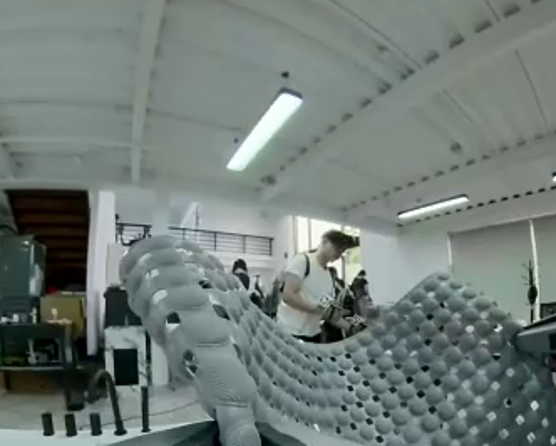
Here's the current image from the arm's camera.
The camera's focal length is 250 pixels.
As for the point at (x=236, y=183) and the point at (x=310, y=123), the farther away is the point at (x=236, y=183).
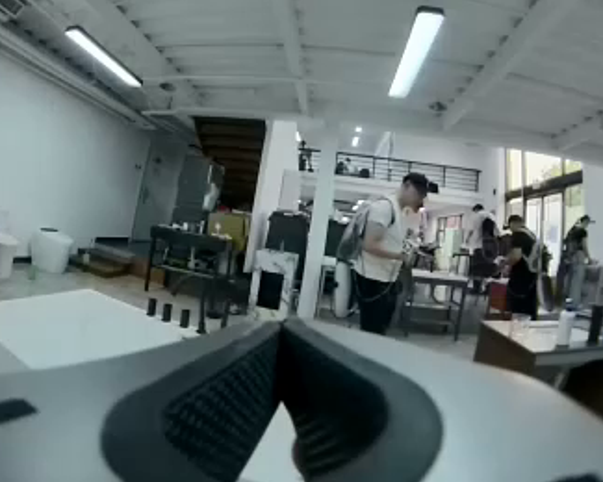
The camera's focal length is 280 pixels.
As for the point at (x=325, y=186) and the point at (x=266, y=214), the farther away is the point at (x=266, y=214).
